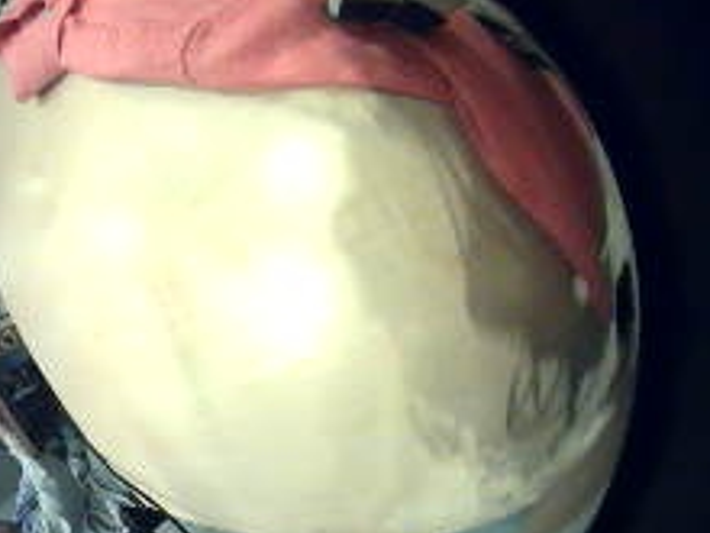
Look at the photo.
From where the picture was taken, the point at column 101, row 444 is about 108 mm away.
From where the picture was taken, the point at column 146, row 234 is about 75 mm away.
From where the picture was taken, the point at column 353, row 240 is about 81 mm away.
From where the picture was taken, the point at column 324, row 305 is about 84 mm away.
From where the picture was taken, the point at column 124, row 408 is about 95 mm away.
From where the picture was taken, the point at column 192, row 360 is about 87 mm away.
